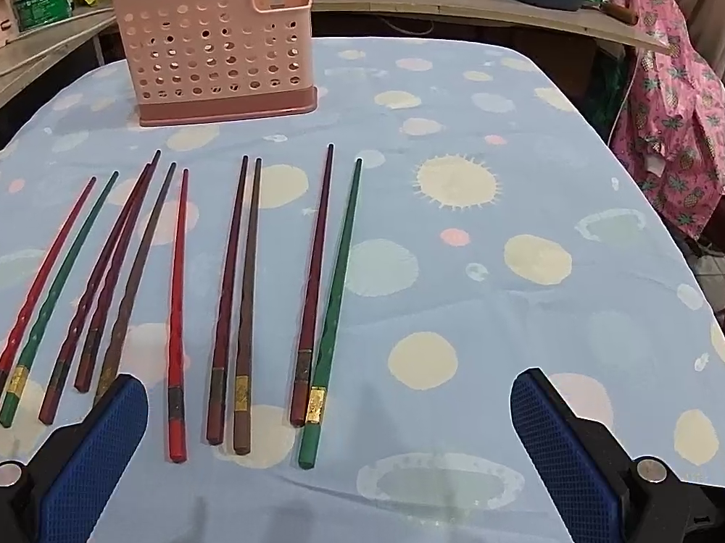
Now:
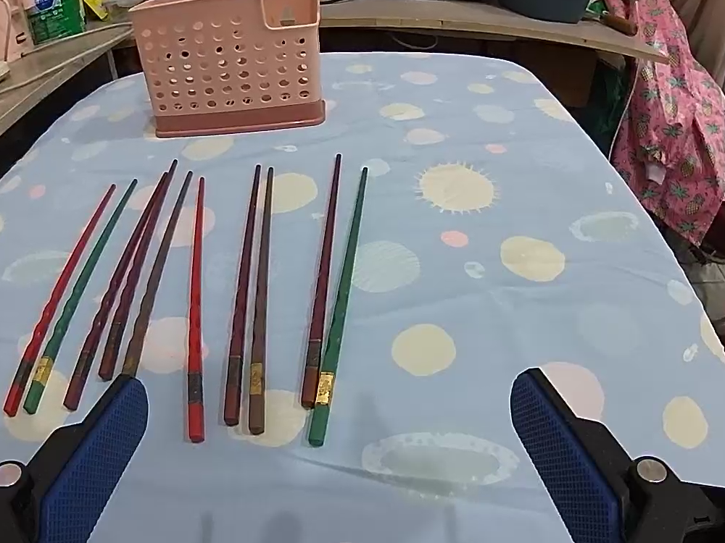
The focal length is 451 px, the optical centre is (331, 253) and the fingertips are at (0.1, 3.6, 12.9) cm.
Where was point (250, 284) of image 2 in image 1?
[235, 287]
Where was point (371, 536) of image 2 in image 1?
out of view
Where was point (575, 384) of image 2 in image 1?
[581, 394]
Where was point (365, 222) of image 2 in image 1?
[360, 218]
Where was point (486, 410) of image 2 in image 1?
[490, 428]
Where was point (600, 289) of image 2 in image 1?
[608, 294]
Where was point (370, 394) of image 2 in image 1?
[365, 410]
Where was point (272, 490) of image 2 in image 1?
[260, 516]
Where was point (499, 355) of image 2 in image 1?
[502, 365]
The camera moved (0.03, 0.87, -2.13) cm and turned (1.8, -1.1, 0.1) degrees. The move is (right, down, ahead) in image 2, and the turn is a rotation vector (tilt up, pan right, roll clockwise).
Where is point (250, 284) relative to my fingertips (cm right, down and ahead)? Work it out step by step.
Match in image 1: (235, 287)
Lens distortion: small
Corrected for the turn = (235, 287) rotated by (-1.8, 1.1, -0.1) degrees = (244, 301)
Disparity in y = 301 - 284 = 17 px
Pixels from centre = 301 - 253 = 48 px
Depth = (focal length · move down - pixels from centre · move ahead) / disparity = (451 · 0.87 - 48 · (-2.13)) / 17 = (392.37 - (-102.24)) / 17 = 494.61 / 17 = 29.1 cm
Right of the camera = (x - centre x) · depth / focal length = (250 - 331) · 29.1 / 451 = -5.2 cm
Down from the camera = (y - centre y) · depth / focal length = (284 - 253) · 29.1 / 451 = 2.0 cm
Offset = (right, down, depth) - fingertips = (-5.2, 2.0, 29.1) - (0.1, 3.6, 12.9) = (-5.3, -1.6, 16.2) cm
Between the fingers? no
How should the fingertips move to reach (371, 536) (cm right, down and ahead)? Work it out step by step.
Match in image 1: out of view, so can't triangulate
Depth by eye ≈ 16.7 cm
Right of the camera ≈ 1.7 cm
Down from the camera ≈ 12.3 cm
Offset = (right, down, depth) - fingertips = (1.7, 12.3, 16.7) - (0.1, 3.6, 12.9) = (1.6, 8.7, 3.8) cm
Between the fingers? no
